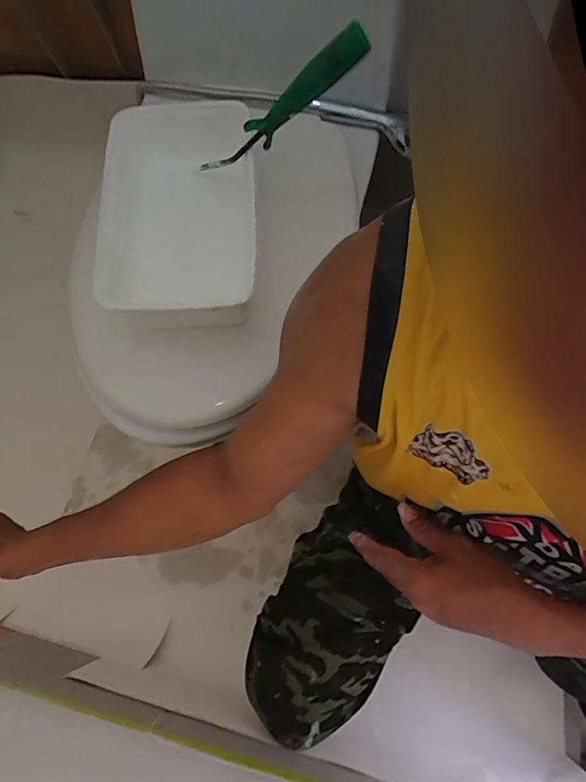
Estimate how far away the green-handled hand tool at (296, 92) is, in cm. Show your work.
Opposite edges: (203, 171), (360, 22)
True size parallel to the image plane: about 22.7 cm
Size in pixels = sqrt((360 - 203)^2 + (171 - 22)^2) = 216 px
Focal length: about 440 px
Distance from the camera = focal length * true size / size in pixels = 440 * 22.7 / 216 = 46.2 cm
